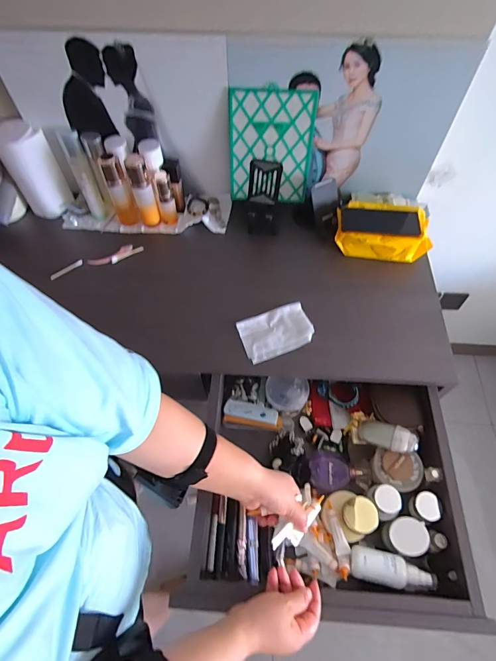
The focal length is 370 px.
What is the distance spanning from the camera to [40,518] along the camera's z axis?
0.269m

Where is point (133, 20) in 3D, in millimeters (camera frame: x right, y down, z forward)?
(-185, -501, 598)

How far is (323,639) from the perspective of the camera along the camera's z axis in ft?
3.777

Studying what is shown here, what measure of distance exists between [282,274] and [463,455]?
1.262 m

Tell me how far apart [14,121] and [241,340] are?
2.237ft

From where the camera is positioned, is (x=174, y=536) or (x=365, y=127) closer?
(x=365, y=127)

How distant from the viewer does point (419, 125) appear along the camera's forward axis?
750 millimetres

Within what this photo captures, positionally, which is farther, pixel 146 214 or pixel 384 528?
pixel 146 214

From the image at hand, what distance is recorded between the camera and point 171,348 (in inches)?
28.02

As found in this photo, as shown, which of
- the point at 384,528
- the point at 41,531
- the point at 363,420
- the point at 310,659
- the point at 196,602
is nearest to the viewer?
the point at 41,531

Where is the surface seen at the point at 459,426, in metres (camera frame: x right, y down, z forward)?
(0.881, 0.399, 1.539)

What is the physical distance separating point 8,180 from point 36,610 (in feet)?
2.963

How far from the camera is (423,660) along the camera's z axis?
1.094m

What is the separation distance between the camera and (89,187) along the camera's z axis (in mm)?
825

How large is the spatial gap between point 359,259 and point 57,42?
70.3cm

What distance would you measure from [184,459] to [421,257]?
0.659 meters

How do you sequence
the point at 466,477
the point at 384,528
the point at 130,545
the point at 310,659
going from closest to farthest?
the point at 130,545
the point at 384,528
the point at 310,659
the point at 466,477

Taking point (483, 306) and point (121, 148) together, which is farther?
point (483, 306)

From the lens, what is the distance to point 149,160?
0.768 m

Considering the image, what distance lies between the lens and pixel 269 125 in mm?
739

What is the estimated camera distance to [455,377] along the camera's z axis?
0.655m

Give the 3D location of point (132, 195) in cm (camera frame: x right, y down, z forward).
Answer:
(-25.4, -29.7, 81.6)

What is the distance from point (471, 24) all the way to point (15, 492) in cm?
102.3
